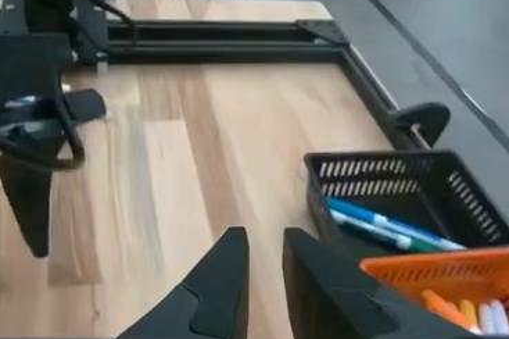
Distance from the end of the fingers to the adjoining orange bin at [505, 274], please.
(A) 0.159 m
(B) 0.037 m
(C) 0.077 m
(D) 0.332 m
(D) 0.332 m
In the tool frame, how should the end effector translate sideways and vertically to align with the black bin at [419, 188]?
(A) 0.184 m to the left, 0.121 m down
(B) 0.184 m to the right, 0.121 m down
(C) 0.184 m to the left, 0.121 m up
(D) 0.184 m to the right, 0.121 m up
(B) 0.184 m to the right, 0.121 m down
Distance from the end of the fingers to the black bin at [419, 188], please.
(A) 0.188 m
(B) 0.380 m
(B) 0.380 m
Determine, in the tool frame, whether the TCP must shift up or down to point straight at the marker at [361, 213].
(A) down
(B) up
(A) down
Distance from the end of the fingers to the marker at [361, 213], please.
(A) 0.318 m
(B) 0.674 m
(A) 0.318 m
